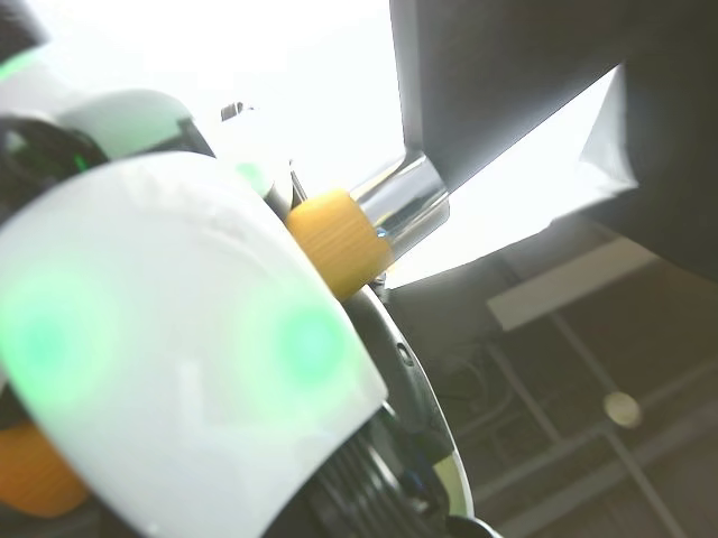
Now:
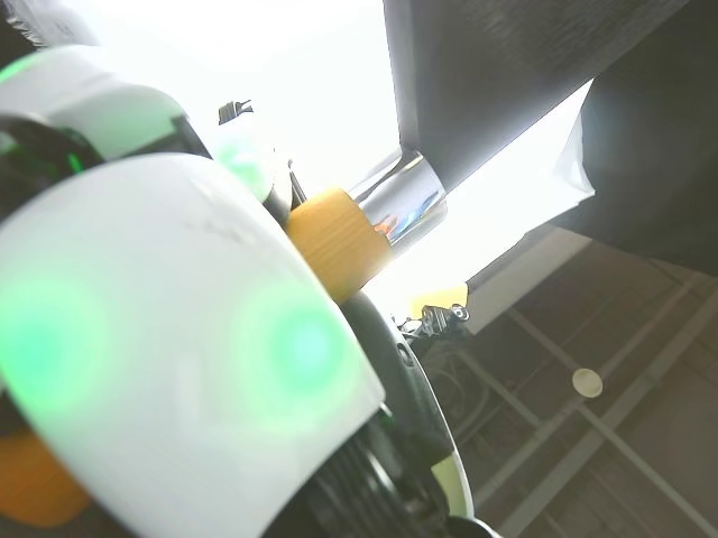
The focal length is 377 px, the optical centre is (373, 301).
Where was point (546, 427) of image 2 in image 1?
[565, 445]
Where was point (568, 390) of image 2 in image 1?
[598, 413]
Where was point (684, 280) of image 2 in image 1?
out of view
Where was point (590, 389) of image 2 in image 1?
[623, 416]
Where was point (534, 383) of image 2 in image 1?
[563, 397]
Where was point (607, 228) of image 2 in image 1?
[657, 234]
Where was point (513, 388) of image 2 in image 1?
[538, 396]
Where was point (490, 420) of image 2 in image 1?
[506, 424]
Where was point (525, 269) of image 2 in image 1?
[578, 274]
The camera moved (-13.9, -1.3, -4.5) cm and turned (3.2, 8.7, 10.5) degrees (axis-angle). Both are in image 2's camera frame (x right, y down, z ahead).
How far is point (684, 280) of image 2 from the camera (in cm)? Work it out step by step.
Same point in image 1: out of view, so can't triangulate
Depth by eye ≈ 272.9 cm
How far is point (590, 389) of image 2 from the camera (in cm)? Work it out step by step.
Same point in image 1: (623, 416)
Lens distortion: too large to triangulate
Depth by eye ≈ 224.0 cm
